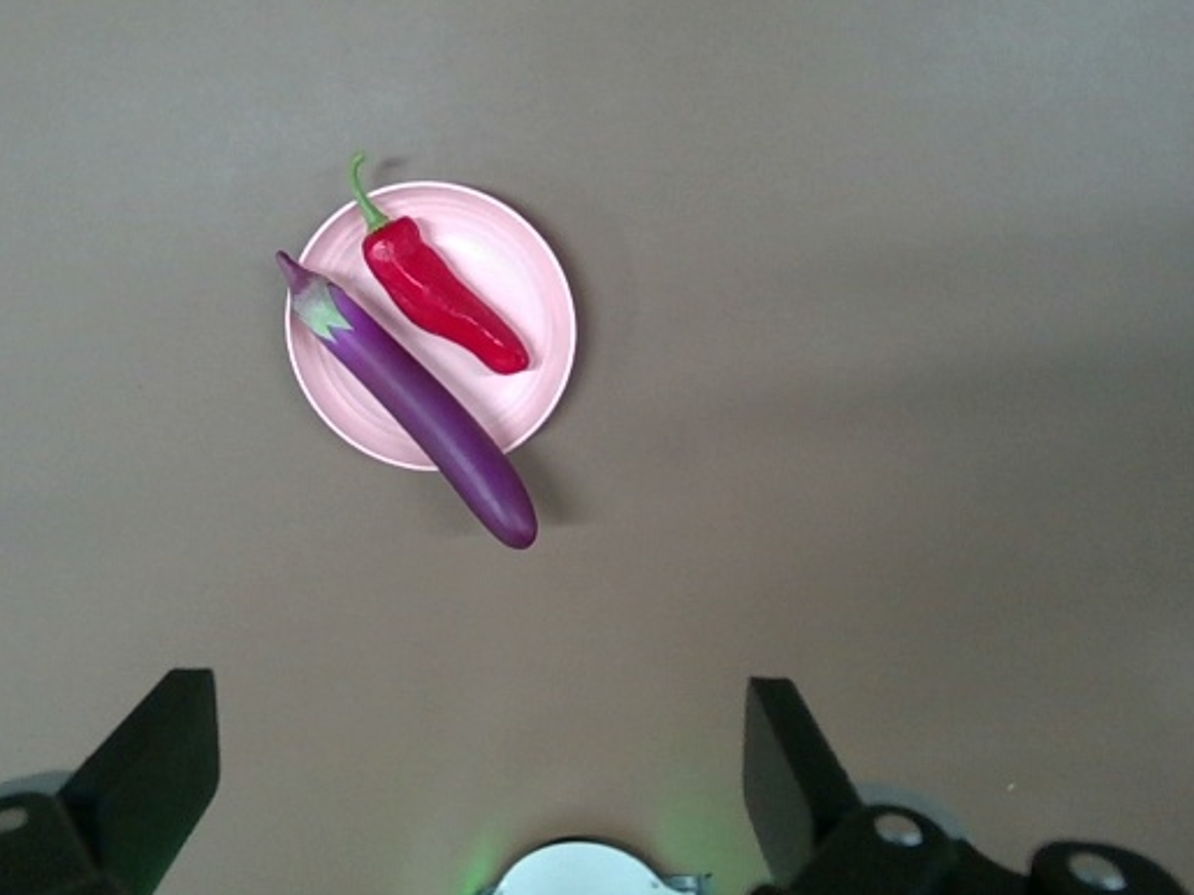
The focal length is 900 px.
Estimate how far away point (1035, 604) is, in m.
0.653
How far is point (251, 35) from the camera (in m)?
0.592
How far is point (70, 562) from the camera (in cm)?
69.4
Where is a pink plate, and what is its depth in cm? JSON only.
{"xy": [488, 242], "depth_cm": 60.8}
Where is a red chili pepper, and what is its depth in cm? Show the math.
Location: (420, 281)
Edge pixels: (360, 207), (502, 372)
Span in pixels = sqrt((502 - 360)^2 + (372 - 207)^2) = 218 px
Real span ≈ 14.2 cm
Depth = focal length * real span / span in pixels = 900 * 14.2 / 218 = 58.6 cm
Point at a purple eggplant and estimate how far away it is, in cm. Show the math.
Location: (416, 397)
Edge pixels: (285, 254), (534, 533)
Span in pixels = sqrt((534 - 285)^2 + (533 - 254)^2) = 374 px
Real span ≈ 24.5 cm
Depth = focal length * real span / span in pixels = 900 * 24.5 / 374 = 59.0 cm
